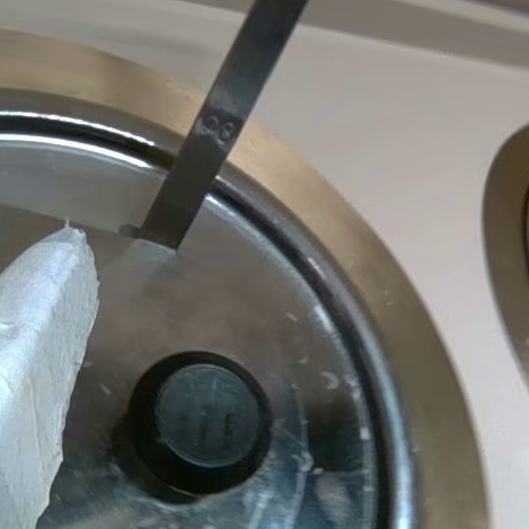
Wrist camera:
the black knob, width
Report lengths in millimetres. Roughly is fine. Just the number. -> 44
